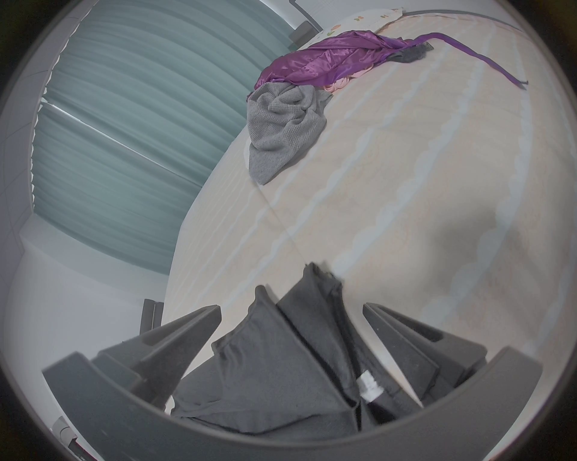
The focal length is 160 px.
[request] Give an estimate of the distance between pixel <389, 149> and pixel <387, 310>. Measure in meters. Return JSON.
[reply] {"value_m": 0.150}
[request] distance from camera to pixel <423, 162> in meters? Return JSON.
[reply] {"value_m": 0.104}
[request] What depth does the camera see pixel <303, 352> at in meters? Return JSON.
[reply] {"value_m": 0.113}
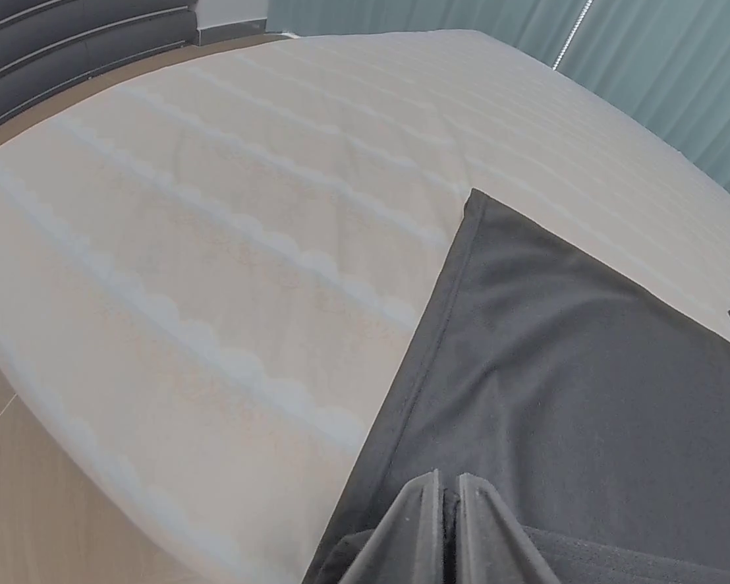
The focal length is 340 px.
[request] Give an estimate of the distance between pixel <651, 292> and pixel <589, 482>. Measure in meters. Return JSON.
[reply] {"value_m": 0.243}
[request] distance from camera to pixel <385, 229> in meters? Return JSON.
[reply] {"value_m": 0.248}
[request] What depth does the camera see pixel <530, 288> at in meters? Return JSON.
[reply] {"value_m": 0.228}
